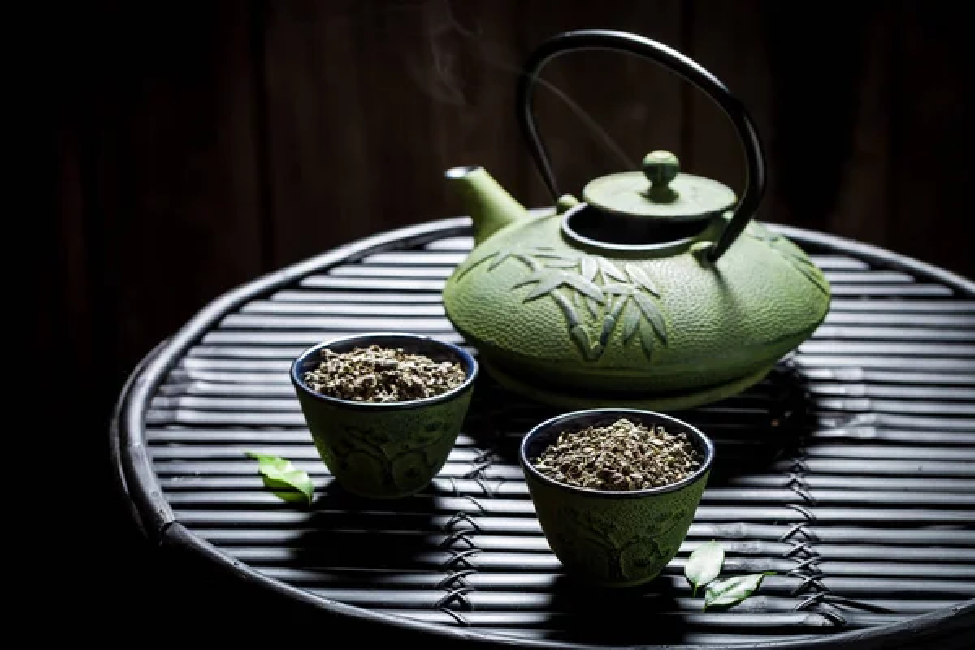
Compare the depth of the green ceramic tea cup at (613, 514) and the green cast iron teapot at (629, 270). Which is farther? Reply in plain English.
Looks like the green cast iron teapot.
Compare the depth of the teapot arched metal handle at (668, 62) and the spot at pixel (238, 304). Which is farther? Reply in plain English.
Looks like the spot at pixel (238, 304).
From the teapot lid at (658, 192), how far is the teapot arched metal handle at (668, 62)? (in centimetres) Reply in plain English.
About 6.5cm apart.
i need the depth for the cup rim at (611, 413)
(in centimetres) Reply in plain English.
Roughly 81.0cm from the viewpoint.
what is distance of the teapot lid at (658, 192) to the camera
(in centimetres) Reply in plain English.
It's about 90.8cm away.
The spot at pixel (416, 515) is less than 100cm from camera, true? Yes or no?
yes
